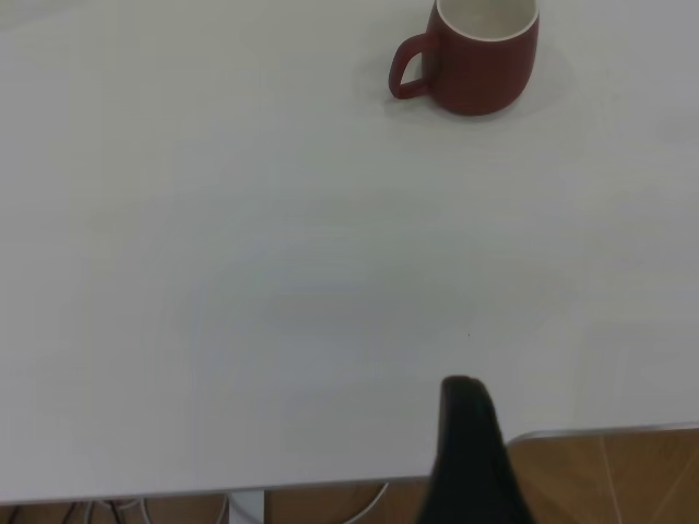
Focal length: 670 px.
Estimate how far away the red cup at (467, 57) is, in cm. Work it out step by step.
Physical size ≈ 11.2 cm
Opposite edges: (394, 57), (534, 57)
Size in the image = 534 - 394 = 140 px
Distance = focal length × physical size / size in the image = 670 × 11.2 / 140 = 53.6 cm
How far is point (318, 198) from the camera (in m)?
0.55
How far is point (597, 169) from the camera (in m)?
0.55
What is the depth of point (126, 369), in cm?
48.5
